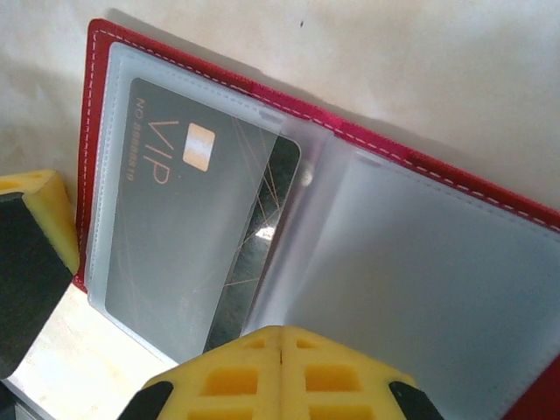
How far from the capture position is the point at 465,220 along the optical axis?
0.074 metres

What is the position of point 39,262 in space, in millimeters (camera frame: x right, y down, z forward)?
(-78, 16, 111)

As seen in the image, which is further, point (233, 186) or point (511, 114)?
point (233, 186)

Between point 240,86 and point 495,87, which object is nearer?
point 495,87

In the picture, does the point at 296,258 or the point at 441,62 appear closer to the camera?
the point at 441,62

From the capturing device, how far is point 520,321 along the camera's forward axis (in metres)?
0.074

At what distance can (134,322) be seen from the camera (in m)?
0.130

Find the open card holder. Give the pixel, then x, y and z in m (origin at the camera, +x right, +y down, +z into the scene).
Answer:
(411, 156), at (0.029, -0.013, 0.077)

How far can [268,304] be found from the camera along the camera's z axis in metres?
0.101

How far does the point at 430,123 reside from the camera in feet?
0.249

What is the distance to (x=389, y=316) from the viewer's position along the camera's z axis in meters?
0.086

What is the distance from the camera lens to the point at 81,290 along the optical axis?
145 mm

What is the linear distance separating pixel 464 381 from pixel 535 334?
0.020 m

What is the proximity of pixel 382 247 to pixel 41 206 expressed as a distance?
104 millimetres

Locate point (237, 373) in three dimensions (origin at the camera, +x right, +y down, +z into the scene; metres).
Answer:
(-0.009, 0.033, 0.072)

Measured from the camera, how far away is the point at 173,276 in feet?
0.375

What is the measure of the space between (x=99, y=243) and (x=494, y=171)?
12.8cm

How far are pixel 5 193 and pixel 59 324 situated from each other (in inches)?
3.72
